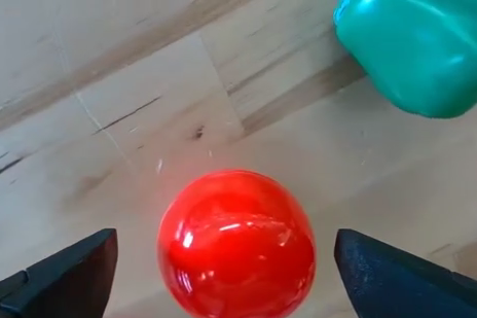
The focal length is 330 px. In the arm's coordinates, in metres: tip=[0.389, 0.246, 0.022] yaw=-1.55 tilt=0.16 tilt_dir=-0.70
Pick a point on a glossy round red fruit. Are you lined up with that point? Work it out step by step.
Glossy round red fruit: pixel (237, 247)
Going straight down, the gripper lands at: (235, 246)
Gap right in the picture ≈ -0.001 m
Gap up in the picture ≈ 0.003 m
Picture right, in the arm's axes = (cos(yaw), sin(yaw)) = (cos(-1.55), sin(-1.55)) = (0.021, -1.000)
Picture up, in the arm's axes = (-sin(yaw), cos(yaw)) = (1.000, 0.021)
Move = gap right * picture right + gap up * picture up = -0.001 * (0.021, -1.000) + 0.003 * (1.000, 0.021) = (0.003, 0.001) m
New position = tip + move = (0.389, 0.246) + (0.003, 0.001) = (0.392, 0.247) m
Length of the move = sqrt(0.003^2 + 0.001^2) = 0.003 m
Lined up (within 0.02 m)? 0.003 < 0.02, so yes
